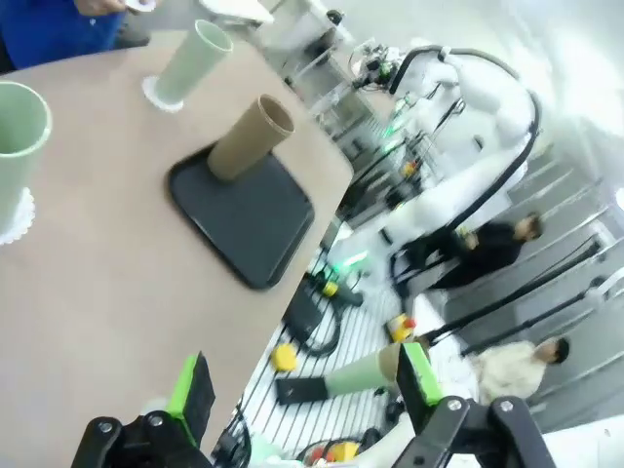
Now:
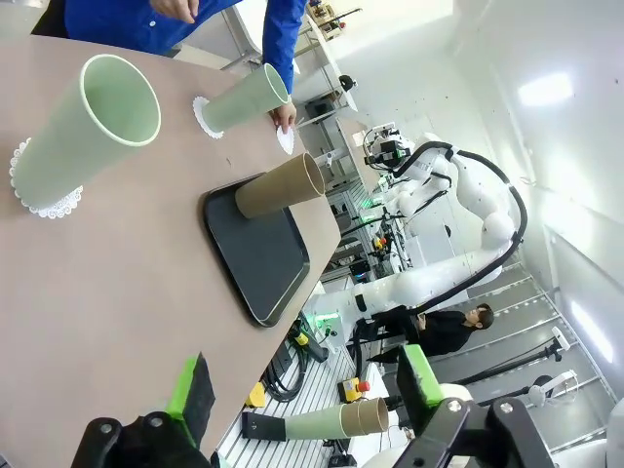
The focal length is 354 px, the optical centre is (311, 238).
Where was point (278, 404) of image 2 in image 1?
[316, 360]
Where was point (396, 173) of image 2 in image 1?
[390, 89]
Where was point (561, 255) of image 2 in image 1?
[597, 143]
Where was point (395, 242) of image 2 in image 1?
[427, 162]
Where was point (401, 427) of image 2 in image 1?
[463, 356]
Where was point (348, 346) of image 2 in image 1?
[390, 283]
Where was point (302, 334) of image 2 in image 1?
[330, 284]
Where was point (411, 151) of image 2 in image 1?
[399, 62]
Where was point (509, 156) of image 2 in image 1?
[520, 50]
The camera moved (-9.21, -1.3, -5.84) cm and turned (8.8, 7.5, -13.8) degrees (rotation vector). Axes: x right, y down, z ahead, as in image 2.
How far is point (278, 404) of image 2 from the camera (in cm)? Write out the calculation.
Match in image 1: (316, 360)
Lens distortion: too large to triangulate
Depth by eye ≈ 80.9 cm
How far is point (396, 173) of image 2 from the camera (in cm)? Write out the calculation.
Match in image 1: (390, 89)
Lens distortion: too large to triangulate
Depth by eye ≈ 108.9 cm
